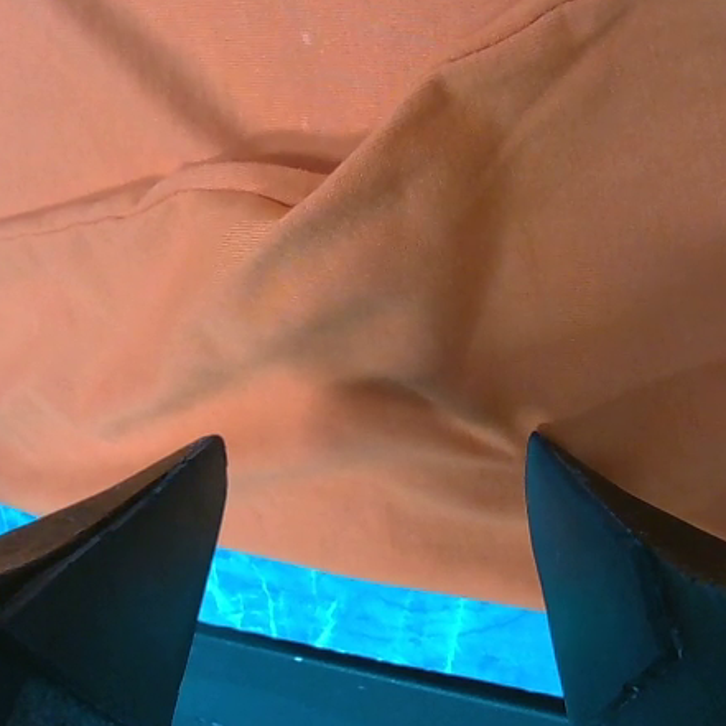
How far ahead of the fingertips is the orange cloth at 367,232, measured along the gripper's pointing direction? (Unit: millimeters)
Looks like 25 mm.

